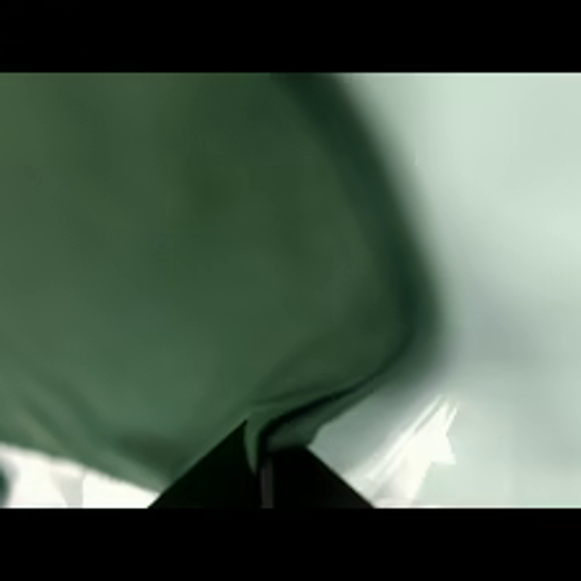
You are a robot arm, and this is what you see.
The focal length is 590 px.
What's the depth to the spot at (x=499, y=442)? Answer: Maybe 15.7 centimetres.
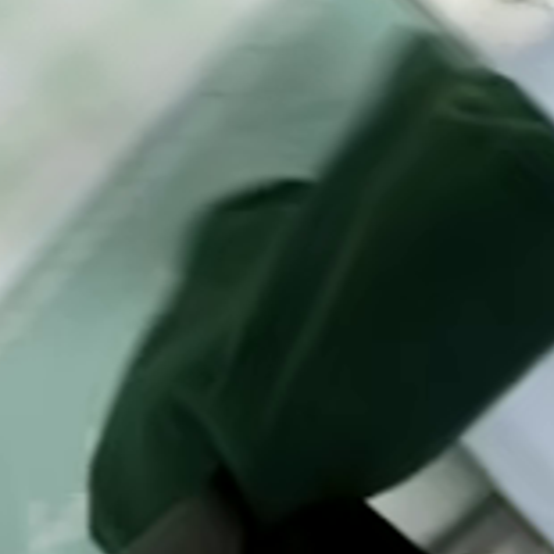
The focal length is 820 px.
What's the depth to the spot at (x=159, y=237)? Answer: Maybe 52.8 centimetres.
